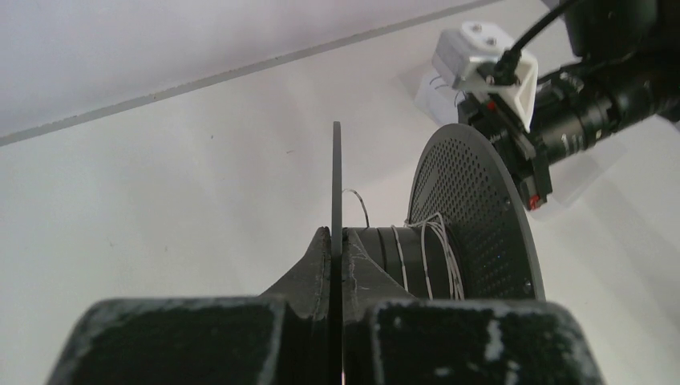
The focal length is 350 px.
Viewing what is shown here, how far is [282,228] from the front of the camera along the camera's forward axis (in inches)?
19.10

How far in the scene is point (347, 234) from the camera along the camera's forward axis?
13.3cm

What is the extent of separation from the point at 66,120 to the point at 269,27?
0.358 metres

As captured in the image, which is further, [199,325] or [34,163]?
[34,163]

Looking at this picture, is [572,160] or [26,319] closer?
[26,319]

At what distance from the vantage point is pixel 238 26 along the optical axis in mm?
551

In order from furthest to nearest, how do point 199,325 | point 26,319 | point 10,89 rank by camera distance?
point 10,89 → point 26,319 → point 199,325

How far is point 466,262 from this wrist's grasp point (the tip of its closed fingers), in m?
0.063

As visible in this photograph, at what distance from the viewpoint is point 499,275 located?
132 millimetres

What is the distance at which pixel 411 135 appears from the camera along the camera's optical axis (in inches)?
22.50

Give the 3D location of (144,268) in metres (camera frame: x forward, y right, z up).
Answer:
(0.447, -0.258, -0.098)

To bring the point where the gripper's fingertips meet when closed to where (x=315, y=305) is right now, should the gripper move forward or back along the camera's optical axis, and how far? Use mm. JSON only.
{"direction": "back", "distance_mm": 78}

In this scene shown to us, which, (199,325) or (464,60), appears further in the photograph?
(464,60)

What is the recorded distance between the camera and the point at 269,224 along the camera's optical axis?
0.487 m

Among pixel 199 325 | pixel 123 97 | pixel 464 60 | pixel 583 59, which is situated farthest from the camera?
pixel 123 97

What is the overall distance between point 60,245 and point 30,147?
175 mm

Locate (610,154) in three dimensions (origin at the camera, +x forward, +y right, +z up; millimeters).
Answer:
(581, 458, 67)

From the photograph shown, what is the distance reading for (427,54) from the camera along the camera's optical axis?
25.91 inches

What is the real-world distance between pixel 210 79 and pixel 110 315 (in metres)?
0.633

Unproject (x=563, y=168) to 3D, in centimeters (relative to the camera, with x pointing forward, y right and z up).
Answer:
(55.9, 36.2, 4.1)

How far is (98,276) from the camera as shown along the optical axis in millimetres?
438

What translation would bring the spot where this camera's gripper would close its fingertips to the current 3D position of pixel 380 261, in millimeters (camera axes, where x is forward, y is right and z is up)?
(26, 21, -17)

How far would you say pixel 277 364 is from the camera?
0.033 metres

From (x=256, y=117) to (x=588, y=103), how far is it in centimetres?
45.5

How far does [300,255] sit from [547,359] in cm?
45.2

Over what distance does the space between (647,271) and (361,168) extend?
1.457 ft

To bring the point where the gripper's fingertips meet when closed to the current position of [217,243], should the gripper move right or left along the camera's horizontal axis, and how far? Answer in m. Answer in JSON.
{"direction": "left", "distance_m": 0.168}
